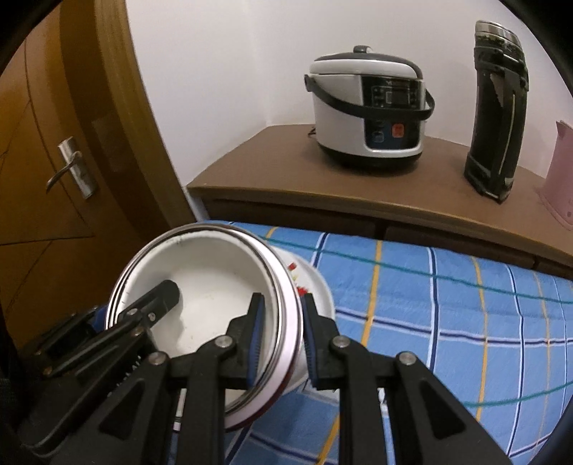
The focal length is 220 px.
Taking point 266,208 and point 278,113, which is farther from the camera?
point 278,113

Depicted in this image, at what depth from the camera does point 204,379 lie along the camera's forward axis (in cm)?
5.6

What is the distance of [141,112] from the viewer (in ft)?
0.86

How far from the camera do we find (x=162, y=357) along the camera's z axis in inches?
2.56

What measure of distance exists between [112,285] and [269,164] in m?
0.51

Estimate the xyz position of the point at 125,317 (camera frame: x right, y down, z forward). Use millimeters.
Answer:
(-76, 36, 85)

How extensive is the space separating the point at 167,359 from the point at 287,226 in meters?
0.33

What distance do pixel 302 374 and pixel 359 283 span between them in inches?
4.91

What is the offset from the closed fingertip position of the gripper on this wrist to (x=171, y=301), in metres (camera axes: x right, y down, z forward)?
(-0.073, 0.001, 0.001)

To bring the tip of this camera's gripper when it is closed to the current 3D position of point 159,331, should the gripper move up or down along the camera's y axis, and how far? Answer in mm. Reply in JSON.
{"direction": "down", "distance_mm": 22}

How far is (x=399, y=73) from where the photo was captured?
0.659 feet

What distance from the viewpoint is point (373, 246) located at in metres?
0.28

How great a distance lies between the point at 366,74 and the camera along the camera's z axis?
0.21 metres

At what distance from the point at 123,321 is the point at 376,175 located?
0.38 metres

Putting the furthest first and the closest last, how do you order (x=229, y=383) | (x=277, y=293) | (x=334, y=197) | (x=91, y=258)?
(x=91, y=258), (x=334, y=197), (x=277, y=293), (x=229, y=383)

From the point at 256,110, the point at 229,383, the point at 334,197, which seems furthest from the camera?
the point at 256,110

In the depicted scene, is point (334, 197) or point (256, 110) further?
point (256, 110)

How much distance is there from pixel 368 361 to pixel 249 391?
4.7cm

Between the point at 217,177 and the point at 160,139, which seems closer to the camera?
the point at 160,139

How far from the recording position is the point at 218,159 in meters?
0.48

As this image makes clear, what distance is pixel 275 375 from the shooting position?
77mm

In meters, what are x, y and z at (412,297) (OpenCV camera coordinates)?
(0.153, 0.061, 0.217)

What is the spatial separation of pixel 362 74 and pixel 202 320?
33.6cm

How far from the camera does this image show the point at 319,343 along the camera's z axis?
7.8cm

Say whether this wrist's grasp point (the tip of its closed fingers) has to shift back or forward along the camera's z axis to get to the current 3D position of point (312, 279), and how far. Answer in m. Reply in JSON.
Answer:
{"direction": "forward", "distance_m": 0.127}

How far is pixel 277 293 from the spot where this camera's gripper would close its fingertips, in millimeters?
35

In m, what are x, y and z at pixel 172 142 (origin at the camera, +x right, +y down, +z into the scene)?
(-0.203, -0.194, 0.351)
